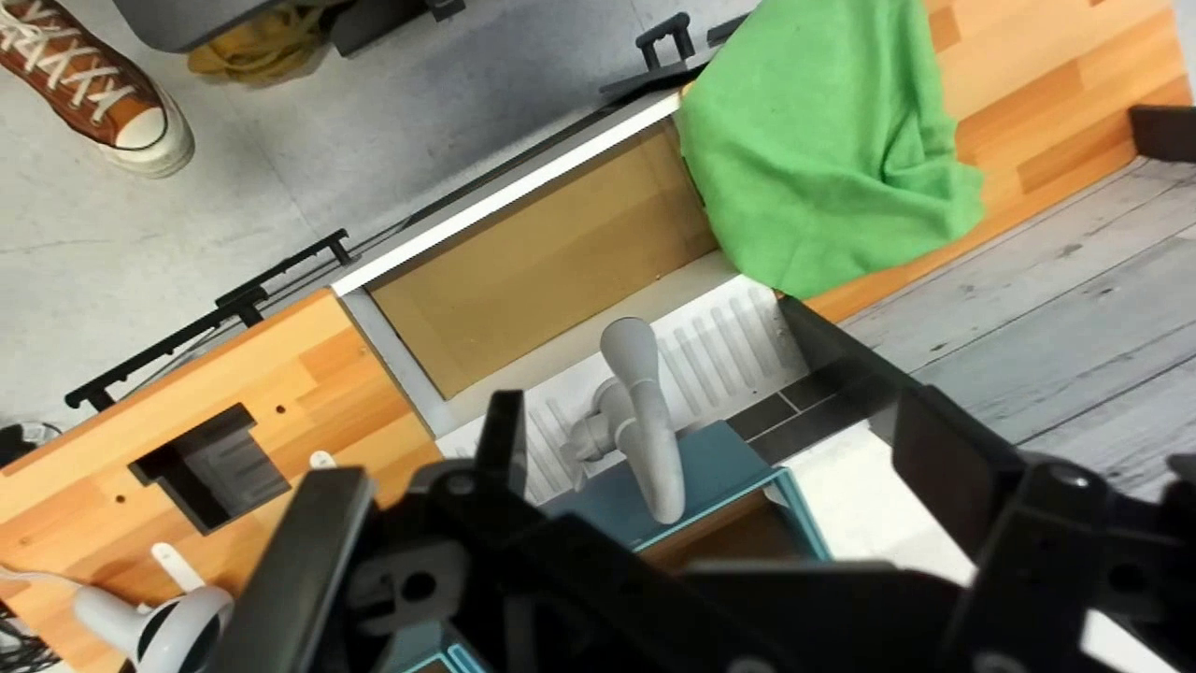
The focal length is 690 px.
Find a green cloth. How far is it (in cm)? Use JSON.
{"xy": [841, 193], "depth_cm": 55.7}
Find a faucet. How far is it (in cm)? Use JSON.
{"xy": [612, 423], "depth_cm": 57.3}
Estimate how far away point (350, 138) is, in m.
1.062
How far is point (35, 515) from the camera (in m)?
0.591
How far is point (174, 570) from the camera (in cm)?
62.0
